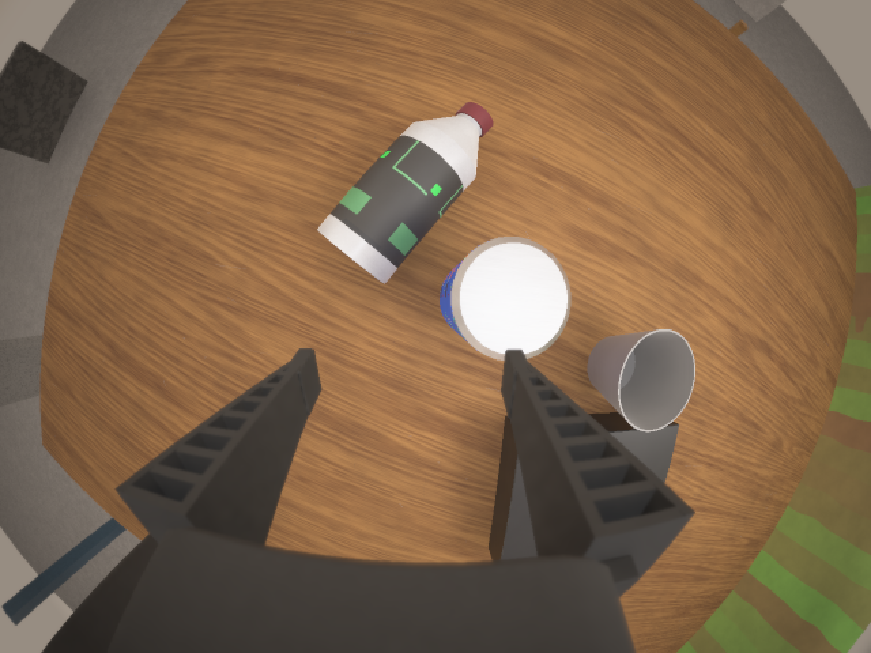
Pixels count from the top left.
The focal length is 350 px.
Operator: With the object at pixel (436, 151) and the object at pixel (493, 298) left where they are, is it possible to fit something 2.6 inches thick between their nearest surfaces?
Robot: No.
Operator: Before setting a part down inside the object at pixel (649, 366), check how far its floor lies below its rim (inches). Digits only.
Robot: 3.0
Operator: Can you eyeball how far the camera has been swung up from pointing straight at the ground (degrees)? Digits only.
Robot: 5
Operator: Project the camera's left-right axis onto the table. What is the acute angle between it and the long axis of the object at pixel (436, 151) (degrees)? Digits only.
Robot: 51
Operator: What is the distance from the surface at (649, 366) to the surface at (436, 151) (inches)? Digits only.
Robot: 10.4
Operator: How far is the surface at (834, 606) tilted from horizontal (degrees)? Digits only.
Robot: 90
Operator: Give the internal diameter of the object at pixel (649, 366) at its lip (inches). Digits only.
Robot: 3.1
